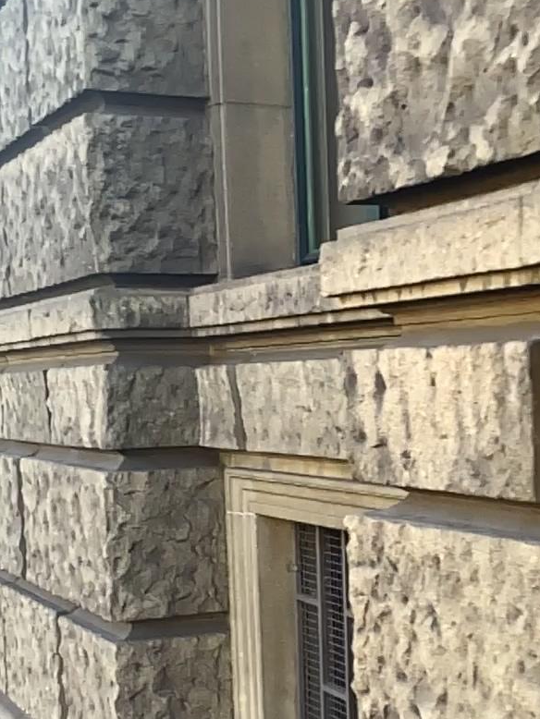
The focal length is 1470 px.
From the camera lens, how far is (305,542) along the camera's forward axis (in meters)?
4.19

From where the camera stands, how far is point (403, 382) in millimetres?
2542

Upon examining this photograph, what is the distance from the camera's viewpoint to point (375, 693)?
2600mm

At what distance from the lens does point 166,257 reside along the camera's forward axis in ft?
14.4

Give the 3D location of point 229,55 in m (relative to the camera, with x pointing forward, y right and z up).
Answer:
(4.46, -0.11, 0.88)

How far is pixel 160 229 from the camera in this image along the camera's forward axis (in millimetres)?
4374

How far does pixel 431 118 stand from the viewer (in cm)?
243

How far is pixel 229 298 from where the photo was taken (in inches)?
162

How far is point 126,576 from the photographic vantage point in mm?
4419

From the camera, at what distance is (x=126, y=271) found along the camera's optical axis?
4.34m
